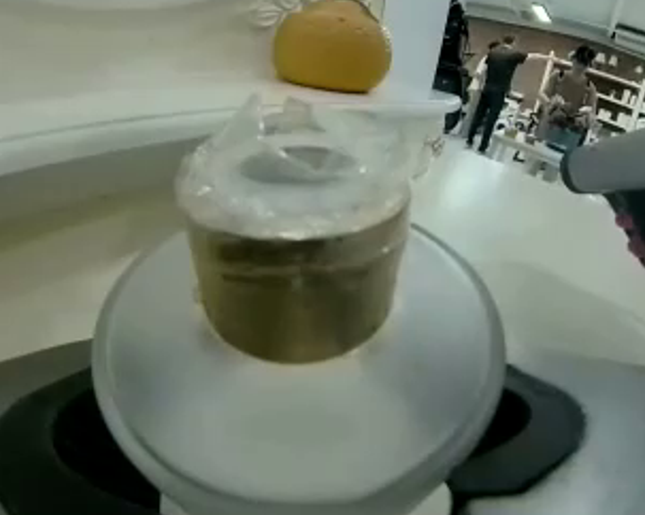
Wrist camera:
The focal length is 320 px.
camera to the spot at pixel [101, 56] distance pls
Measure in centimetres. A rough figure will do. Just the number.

15

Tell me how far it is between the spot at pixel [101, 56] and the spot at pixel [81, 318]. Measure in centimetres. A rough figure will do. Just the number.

16

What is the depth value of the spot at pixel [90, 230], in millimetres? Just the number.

179

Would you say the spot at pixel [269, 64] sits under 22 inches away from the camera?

yes

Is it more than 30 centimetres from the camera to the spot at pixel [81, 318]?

no

